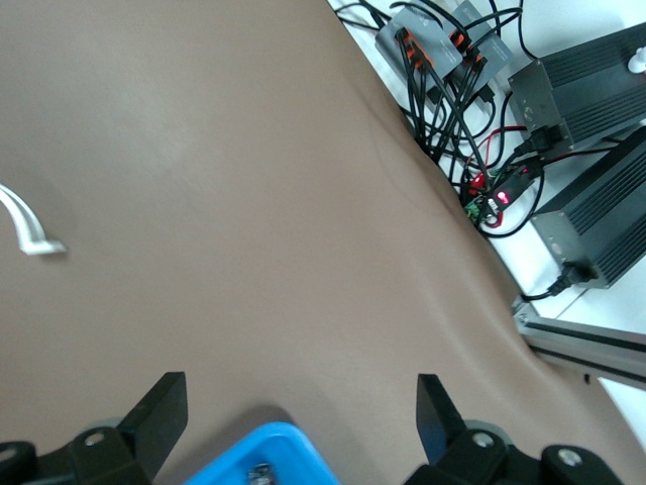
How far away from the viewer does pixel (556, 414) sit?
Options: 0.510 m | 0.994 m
0.510 m
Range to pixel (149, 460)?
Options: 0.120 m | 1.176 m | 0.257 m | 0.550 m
0.120 m
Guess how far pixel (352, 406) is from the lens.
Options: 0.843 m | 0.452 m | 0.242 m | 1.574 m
0.452 m
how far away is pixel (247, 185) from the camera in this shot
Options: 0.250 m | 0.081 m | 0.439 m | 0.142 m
0.439 m
